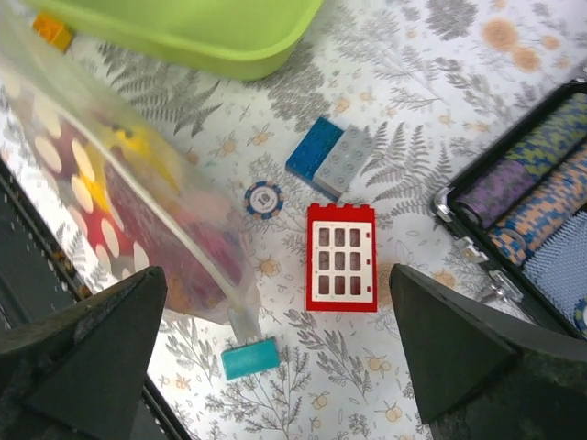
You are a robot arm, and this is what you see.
depth to the point at (51, 297): 37.4 centimeters
viewer distance to the point at (307, 305): 35.3 centimeters
the point at (105, 341) depth value: 9.6 centimeters
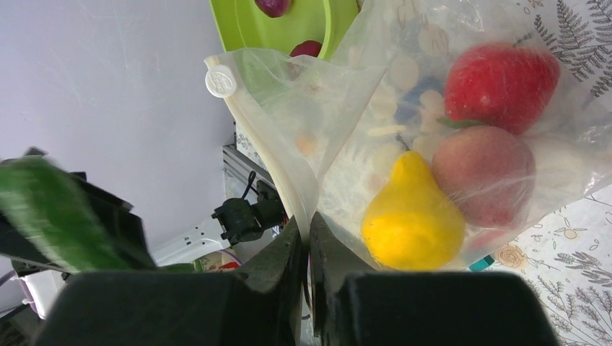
depth to the point at (566, 19): 25.4 centimeters
viewer distance to the point at (239, 251): 100.0 centimeters
the point at (88, 16) depth value: 60.4 centimeters
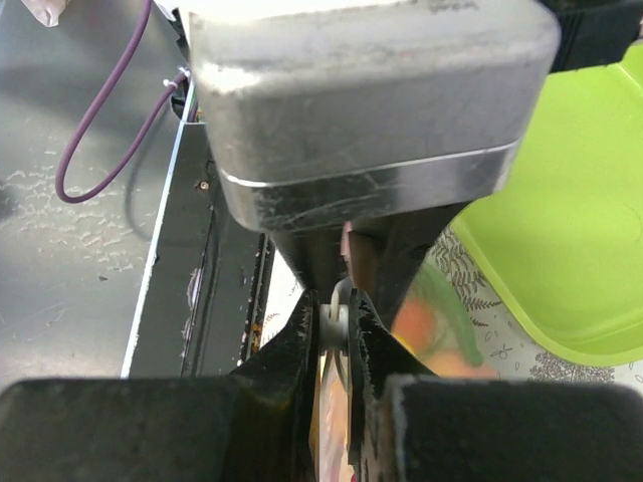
depth to the point at (472, 228): 43.0 centimeters
viewer distance to the point at (141, 318): 47.0 centimeters
the point at (52, 98) depth value: 59.2 centimeters
